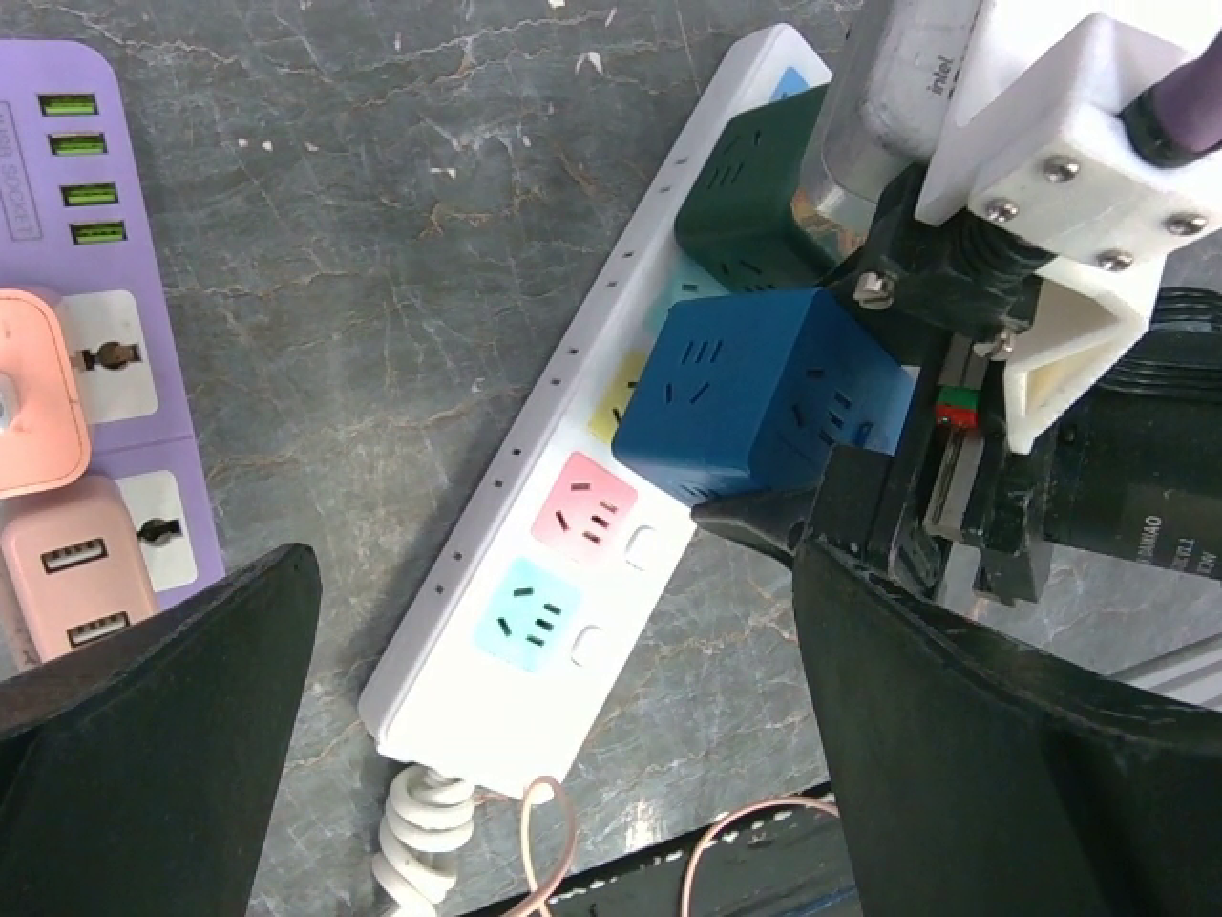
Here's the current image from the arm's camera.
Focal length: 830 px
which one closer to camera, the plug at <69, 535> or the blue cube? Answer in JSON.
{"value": "plug"}

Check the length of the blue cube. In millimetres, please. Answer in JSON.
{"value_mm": 85}

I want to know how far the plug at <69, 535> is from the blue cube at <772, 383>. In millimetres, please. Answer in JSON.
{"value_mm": 174}

